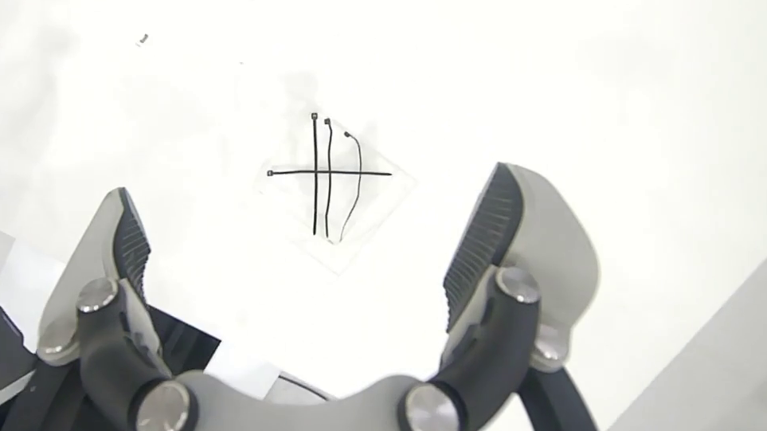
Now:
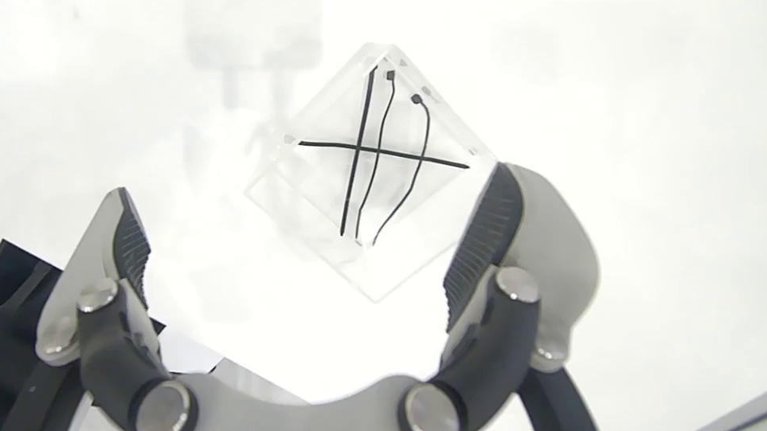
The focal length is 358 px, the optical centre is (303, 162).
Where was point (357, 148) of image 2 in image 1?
[314, 172]
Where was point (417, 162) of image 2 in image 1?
[358, 176]
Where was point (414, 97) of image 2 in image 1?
[346, 133]
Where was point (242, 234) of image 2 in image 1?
[246, 246]
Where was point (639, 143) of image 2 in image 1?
[503, 142]
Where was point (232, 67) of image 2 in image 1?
[226, 130]
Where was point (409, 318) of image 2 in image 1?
[381, 298]
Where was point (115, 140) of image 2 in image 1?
[155, 189]
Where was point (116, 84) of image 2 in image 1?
[154, 152]
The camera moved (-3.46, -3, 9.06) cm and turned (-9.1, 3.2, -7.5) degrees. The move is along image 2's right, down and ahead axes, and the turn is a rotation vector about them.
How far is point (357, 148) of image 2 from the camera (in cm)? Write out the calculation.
In image 1: (314, 172)
Lens distortion: small
With the camera's turn undone = (314, 172) rotated by (9.1, -3.2, 7.5) degrees = (296, 115)
Shift in x = 296 − 357 = -61 px
Pixels from centre = 296 − 303 = -7 px
Depth = (focal length × move right − pixels from centre × move ahead) / shift = (358 × (-3.46) − (-7) × 9.06) / (-61) = (-1238.68 − (-63.42)) / (-61) = -1175.26 / (-61) = 19.3 cm
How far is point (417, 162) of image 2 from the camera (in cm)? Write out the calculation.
In image 1: (358, 176)
Lens distortion: small
With the camera's turn undone = (358, 176) rotated by (9.1, -3.2, 7.5) degrees = (339, 125)
Shift in x = 339 − 417 = -78 px
Pixels from centre = 339 − 303 = 36 px
Depth = (focal length × move right − pixels from centre × move ahead) / shift = (358 × (-3.46) − 36 × 9.06) / (-78) = (-1238.68 − 326.16) / (-78) = -1564.84 / (-78) = 20.1 cm
